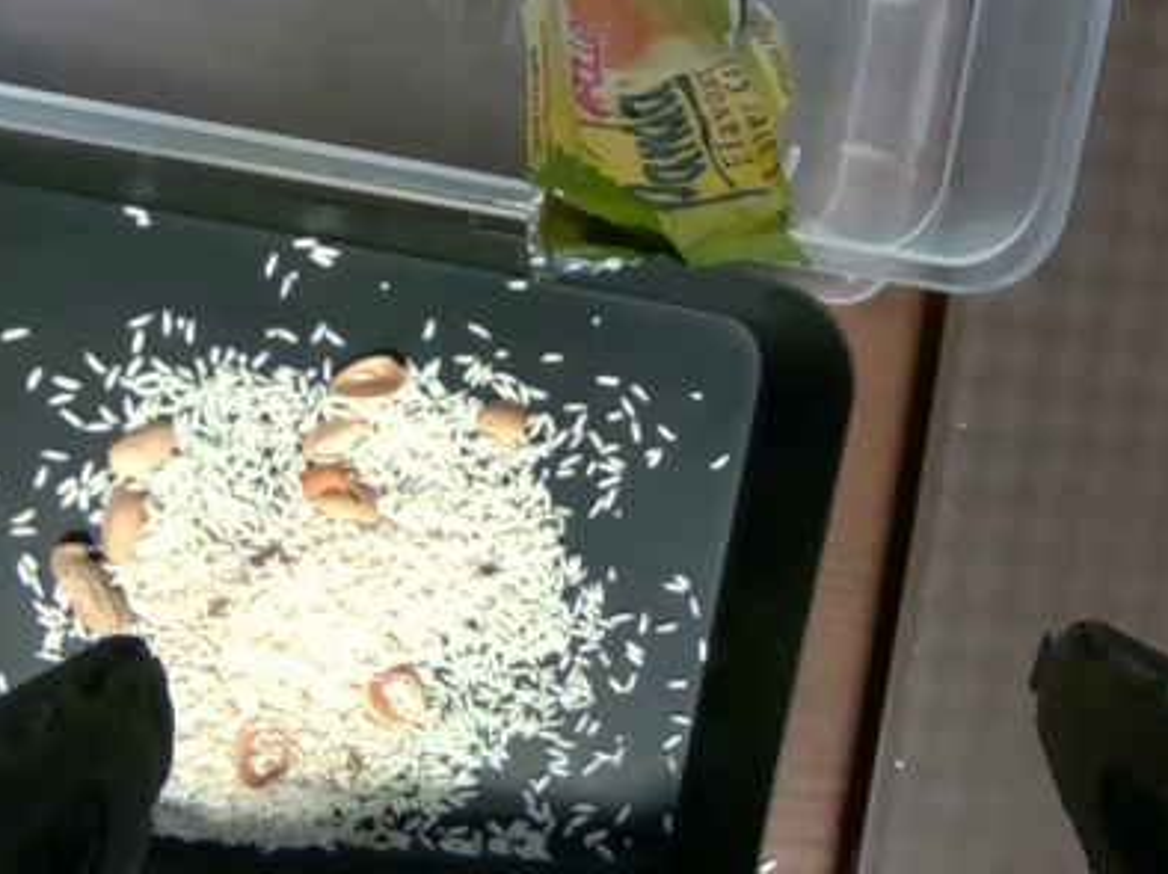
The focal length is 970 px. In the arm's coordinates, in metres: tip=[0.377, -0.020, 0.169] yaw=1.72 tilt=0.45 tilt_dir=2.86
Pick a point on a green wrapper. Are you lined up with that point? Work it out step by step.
Green wrapper: at (653, 78)
Spot straight below the gripper: (463, 434)
Error right in the image ≈ 0.029 m
Error up in the image ≈ 0.080 m
Image right, in the arm's axes = (cos(yaw), sin(yaw)) = (cos(1.72), sin(1.72)) = (-0.149, 0.989)
Image up, in the arm's axes = (-sin(yaw), cos(yaw)) = (-0.989, -0.149)
Move = error right × image right + error up × image up = 0.029 × (-0.149, 0.989) + 0.080 × (-0.989, -0.149) = (-0.083, 0.017) m
New position = tip + move = (0.377, -0.020) + (-0.083, 0.017) = (0.294, -0.003) m
Distance to move = √((-0.083)² + 0.017²) = 0.085 m
Lined up (within 0.02 m)? 0.085 ≥ 0.02, so no
